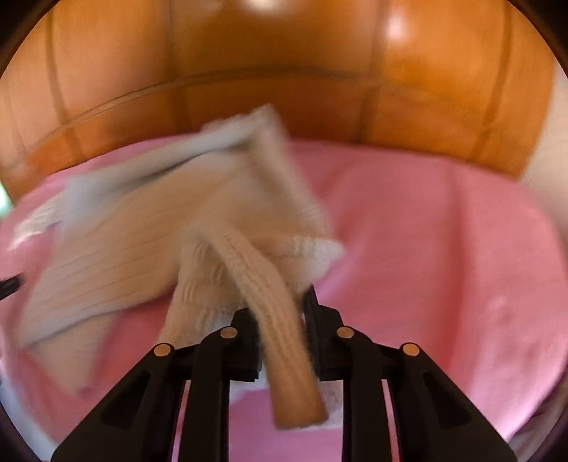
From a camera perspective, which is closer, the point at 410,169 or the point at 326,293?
the point at 326,293

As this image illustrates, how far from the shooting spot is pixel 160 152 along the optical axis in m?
0.271

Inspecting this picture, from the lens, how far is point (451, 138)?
1.301ft

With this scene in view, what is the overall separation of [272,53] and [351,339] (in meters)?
0.444

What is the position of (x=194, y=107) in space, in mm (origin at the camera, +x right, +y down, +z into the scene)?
(-189, -269, 374)

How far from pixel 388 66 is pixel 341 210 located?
0.331m

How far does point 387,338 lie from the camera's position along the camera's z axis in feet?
0.584

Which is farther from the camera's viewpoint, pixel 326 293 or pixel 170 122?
pixel 170 122

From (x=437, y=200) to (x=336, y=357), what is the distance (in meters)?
0.354

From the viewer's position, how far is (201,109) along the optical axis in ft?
1.245

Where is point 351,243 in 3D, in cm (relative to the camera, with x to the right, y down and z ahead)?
(7.8, 0.9, 24.8)

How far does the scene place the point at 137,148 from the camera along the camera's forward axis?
0.386 m

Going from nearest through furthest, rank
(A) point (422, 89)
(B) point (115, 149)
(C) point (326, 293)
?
1. (C) point (326, 293)
2. (A) point (422, 89)
3. (B) point (115, 149)

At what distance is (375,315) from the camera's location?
195 mm

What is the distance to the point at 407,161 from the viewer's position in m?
0.380

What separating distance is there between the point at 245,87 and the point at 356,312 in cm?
42.4

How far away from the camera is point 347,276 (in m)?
0.222
